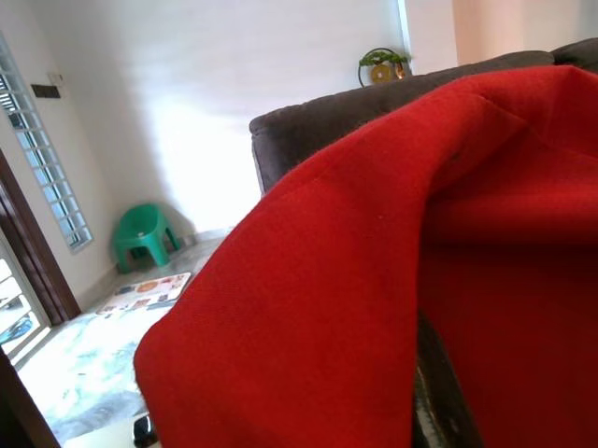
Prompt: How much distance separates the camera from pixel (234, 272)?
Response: 6.4 cm

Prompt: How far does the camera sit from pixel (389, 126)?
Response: 7.1 cm

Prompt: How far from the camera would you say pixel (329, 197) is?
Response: 6.6 cm

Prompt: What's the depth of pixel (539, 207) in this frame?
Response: 8.3 cm

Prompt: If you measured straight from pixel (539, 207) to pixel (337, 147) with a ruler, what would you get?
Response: 4.8 cm

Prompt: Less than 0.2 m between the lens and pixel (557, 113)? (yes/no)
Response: yes

